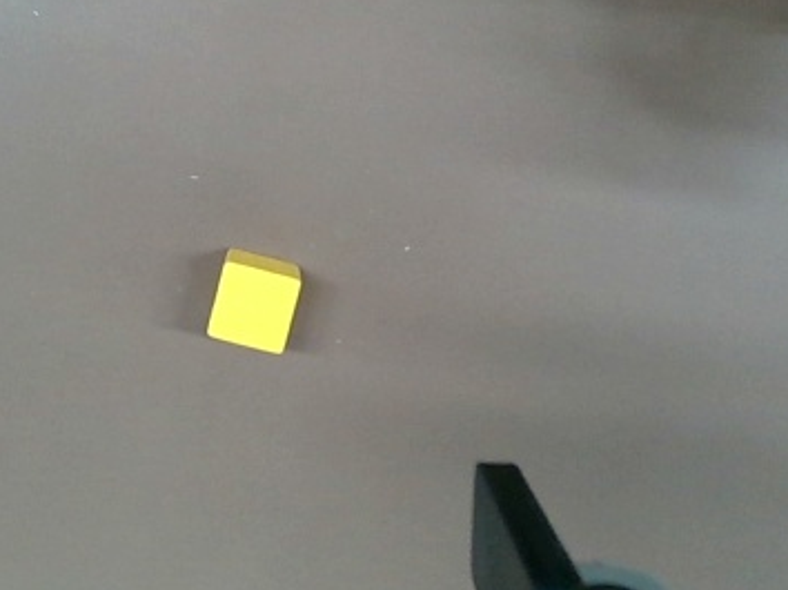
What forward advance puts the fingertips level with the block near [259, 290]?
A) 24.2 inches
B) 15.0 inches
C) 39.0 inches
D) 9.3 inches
B)
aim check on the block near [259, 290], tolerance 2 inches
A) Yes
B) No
B)
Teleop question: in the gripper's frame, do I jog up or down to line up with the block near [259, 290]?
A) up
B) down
B)
